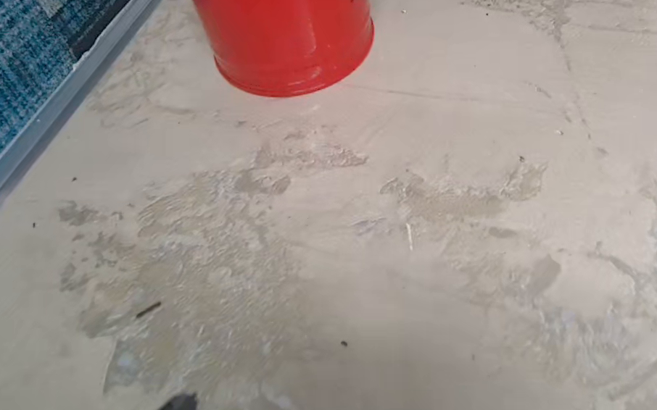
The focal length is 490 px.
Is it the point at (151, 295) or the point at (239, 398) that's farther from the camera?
the point at (151, 295)

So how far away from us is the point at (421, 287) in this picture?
~7.6 inches

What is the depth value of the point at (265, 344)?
~7.6 inches

